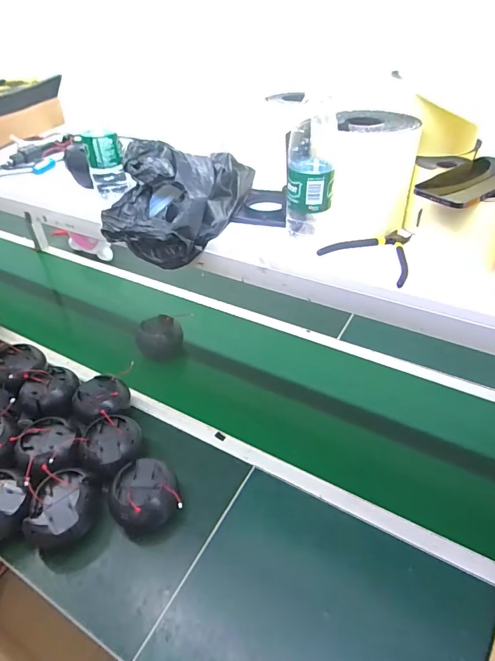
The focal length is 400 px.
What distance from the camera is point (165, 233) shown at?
1.927ft

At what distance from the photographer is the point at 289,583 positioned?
2.309 feet

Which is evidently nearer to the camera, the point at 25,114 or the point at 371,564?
the point at 371,564

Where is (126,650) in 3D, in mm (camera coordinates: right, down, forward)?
(-190, 501, 634)

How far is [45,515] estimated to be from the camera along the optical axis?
739 mm

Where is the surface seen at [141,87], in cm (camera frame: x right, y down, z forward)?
(-35.7, -81.2, 135.3)

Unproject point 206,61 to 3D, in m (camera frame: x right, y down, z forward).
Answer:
(-0.129, -0.853, 1.283)

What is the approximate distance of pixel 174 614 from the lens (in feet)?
2.209

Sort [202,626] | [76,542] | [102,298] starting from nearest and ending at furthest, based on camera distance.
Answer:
[202,626]
[76,542]
[102,298]

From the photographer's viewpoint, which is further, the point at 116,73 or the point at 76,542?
the point at 116,73

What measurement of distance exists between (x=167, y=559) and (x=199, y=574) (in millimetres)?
69

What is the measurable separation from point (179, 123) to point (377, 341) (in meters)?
0.983

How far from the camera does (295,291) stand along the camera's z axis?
60.1 cm

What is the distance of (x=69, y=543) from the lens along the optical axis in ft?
2.555

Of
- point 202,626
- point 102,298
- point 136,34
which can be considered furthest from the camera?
point 102,298

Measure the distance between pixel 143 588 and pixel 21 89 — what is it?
3.897 ft

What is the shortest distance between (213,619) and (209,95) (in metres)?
1.407

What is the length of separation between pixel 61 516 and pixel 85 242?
1.164m

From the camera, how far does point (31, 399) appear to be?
940 millimetres

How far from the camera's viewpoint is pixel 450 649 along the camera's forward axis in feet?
2.017

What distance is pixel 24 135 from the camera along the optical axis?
1.060 m

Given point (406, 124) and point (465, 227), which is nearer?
point (465, 227)

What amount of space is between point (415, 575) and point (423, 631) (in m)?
0.078
